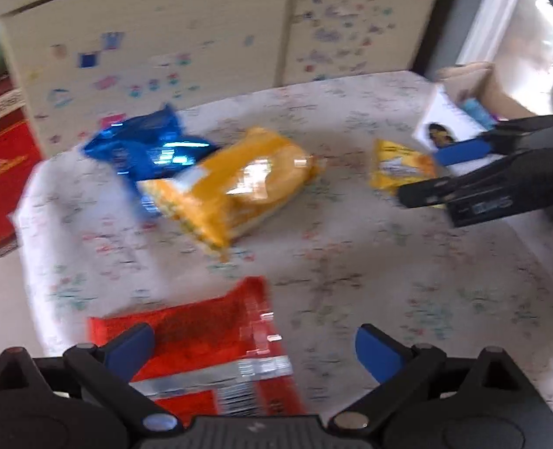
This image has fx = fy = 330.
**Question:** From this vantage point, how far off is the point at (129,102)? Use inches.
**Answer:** 10.7 inches.

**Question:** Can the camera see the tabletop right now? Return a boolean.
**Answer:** True

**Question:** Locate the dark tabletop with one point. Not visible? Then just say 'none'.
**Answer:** none

